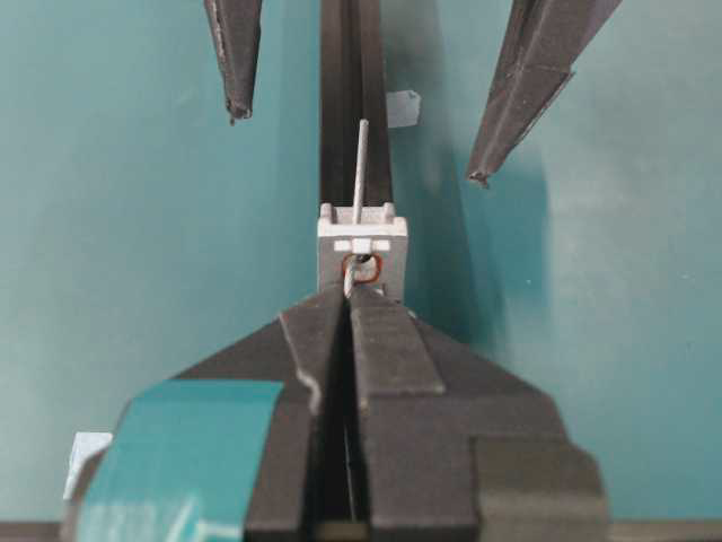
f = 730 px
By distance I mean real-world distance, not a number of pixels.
Distance (the spot at pixel column 289, row 75, the spot at pixel column 478, row 378) = 7.4 in
the spot at pixel column 648, row 197 camera depth = 9.3 in
the spot at pixel column 467, row 35 z distance from camera = 10.6 in
farther of the spot at pixel column 490, row 308 and the spot at pixel column 388, row 250 = the spot at pixel column 490, row 308
camera-to-spot at pixel column 289, row 75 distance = 9.9 in
sensor-to-spot at pixel column 478, row 378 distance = 3.4 in
the spot at pixel column 99, row 68 range from camera = 9.8 in
distance between the spot at pixel column 388, row 250 and the spot at pixel column 467, row 35 = 5.3 in
